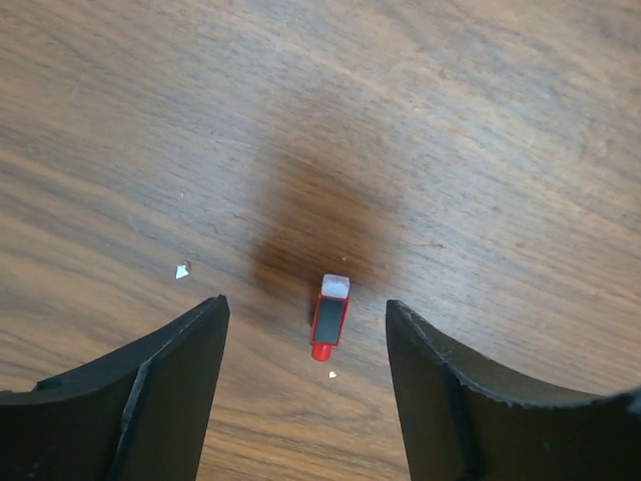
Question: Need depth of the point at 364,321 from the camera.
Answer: About 183mm

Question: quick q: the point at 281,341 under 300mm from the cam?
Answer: Yes

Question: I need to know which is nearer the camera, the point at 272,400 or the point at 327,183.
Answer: The point at 327,183

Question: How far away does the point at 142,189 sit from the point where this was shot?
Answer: About 166mm

